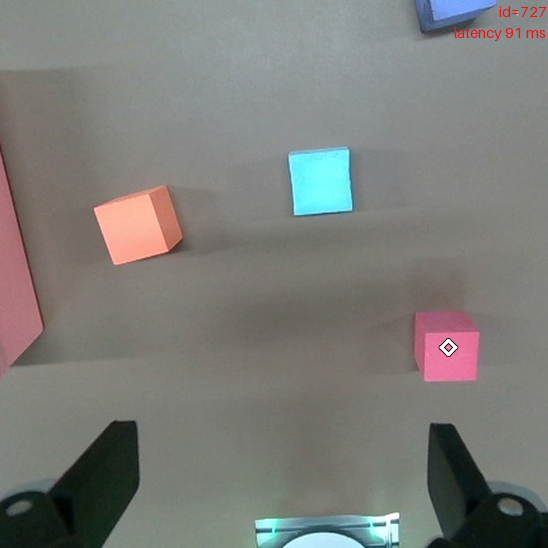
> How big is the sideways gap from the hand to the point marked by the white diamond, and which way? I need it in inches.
6.0 inches right
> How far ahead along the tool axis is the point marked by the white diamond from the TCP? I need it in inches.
approximately 14.3 inches
